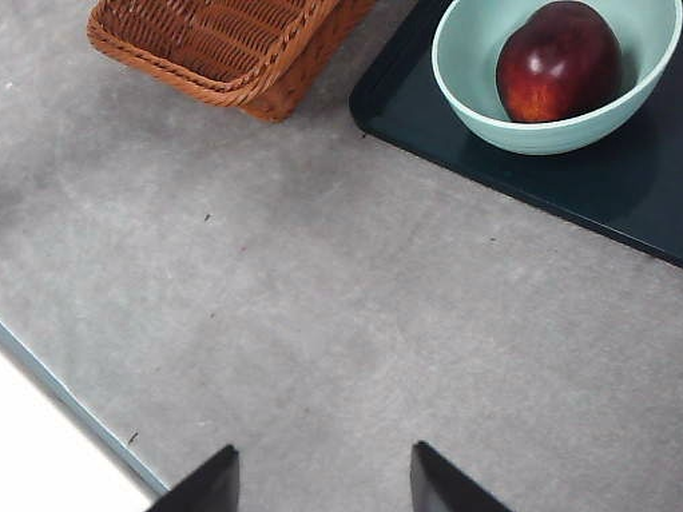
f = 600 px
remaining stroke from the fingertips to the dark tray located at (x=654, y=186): 21.9 cm
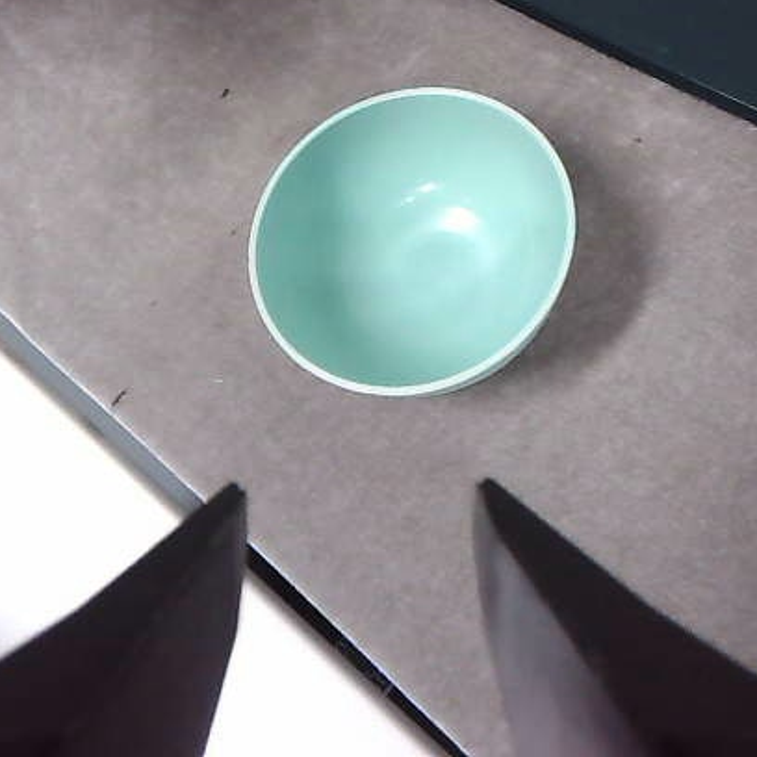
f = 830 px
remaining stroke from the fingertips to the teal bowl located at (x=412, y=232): 24.2 cm
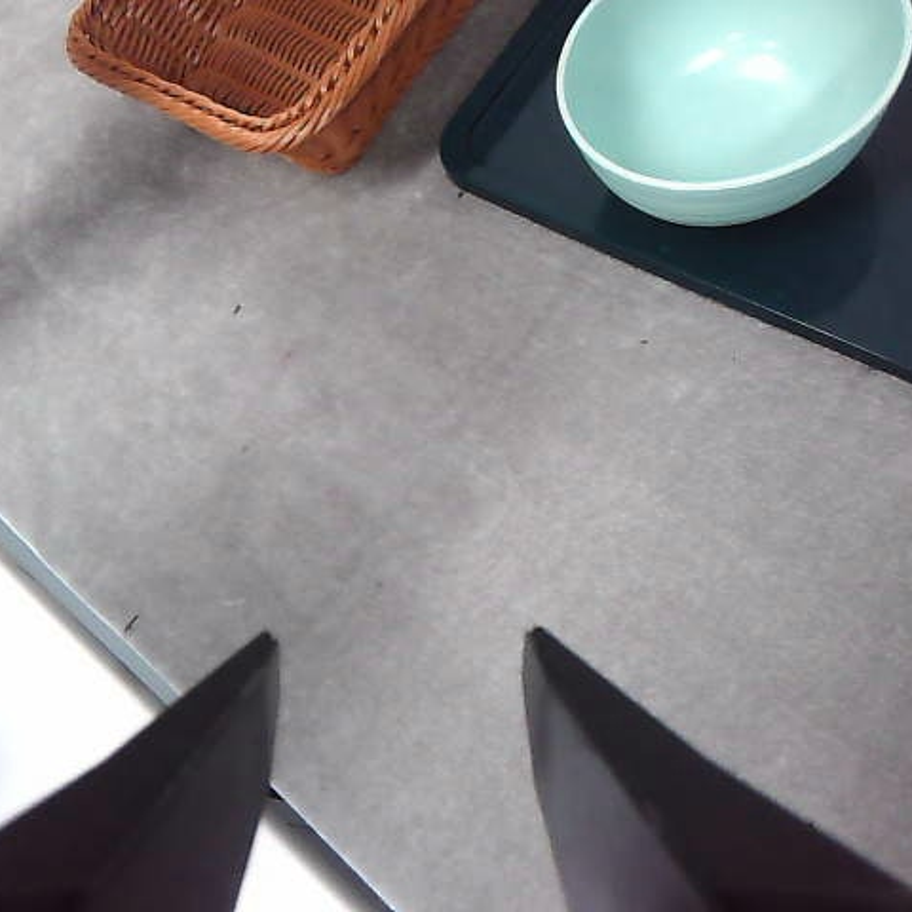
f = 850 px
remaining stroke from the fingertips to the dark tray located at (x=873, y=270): 21.8 cm
